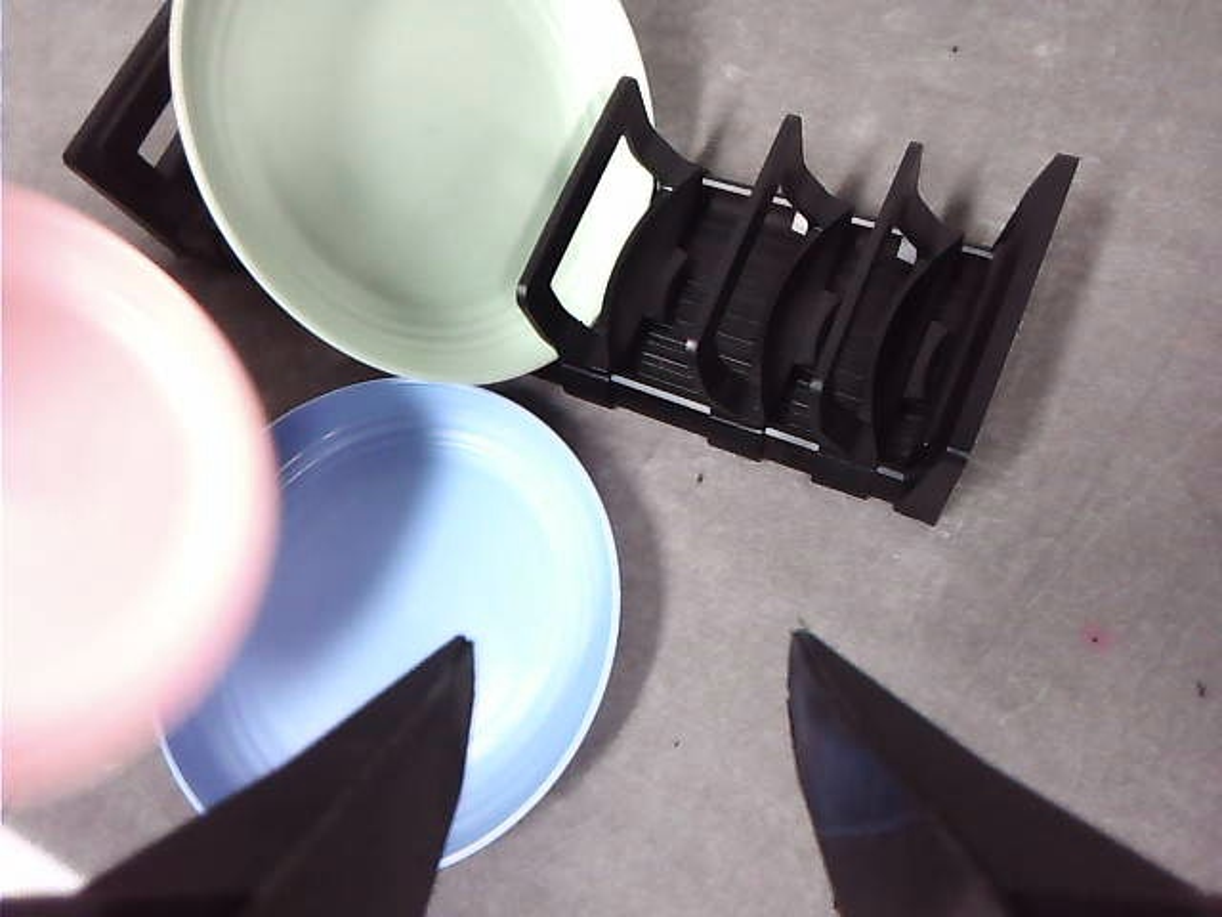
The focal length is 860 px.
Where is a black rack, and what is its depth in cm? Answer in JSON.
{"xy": [829, 342], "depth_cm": 29.3}
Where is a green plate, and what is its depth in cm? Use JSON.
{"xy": [384, 148], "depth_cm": 34.3}
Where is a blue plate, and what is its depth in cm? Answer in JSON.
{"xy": [443, 516], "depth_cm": 37.4}
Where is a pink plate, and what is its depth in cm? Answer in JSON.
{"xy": [138, 447], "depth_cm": 30.3}
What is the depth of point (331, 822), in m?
0.08
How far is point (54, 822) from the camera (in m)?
0.37
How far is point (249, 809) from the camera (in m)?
0.08
